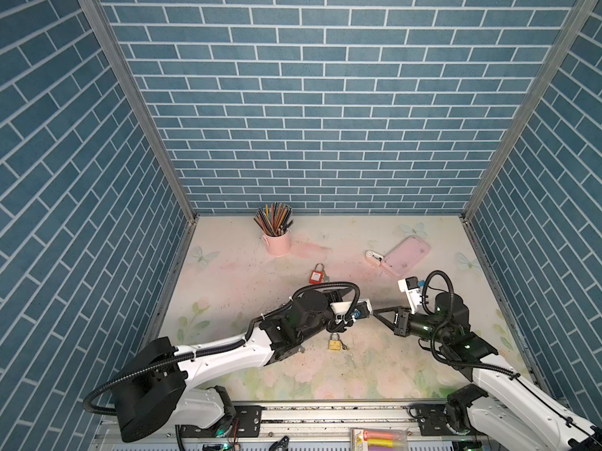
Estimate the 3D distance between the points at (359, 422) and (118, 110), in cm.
108.1
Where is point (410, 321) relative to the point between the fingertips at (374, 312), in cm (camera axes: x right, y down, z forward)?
7.3, 0.3, -7.3
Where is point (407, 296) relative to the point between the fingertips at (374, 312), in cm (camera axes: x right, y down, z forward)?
7.1, -5.3, -5.5
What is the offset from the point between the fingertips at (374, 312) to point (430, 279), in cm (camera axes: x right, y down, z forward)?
11.8, -9.9, -8.1
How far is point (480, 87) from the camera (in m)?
0.875
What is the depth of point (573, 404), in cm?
77.2
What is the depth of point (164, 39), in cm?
77.6
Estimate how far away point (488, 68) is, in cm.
83.6
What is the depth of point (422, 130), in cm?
97.8
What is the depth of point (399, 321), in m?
0.726
